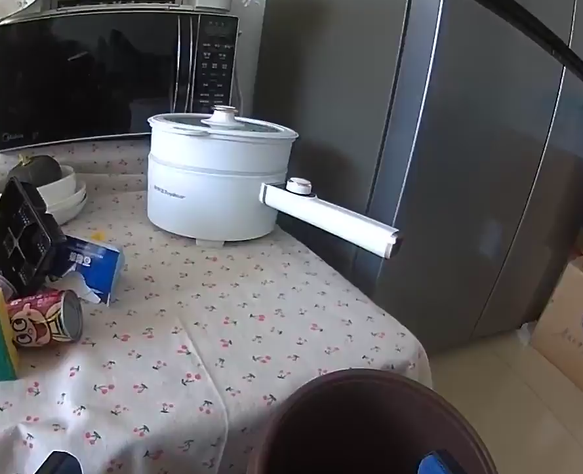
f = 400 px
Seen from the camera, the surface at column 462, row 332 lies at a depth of 93.1 centimeters.
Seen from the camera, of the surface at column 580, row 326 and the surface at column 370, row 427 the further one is the surface at column 580, row 326.
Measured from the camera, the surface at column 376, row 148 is 66.4 centimeters away.
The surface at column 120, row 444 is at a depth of 25.5 centimeters.
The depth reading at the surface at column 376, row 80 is 64.5 centimeters.
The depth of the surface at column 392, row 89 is 61.8 centimeters.
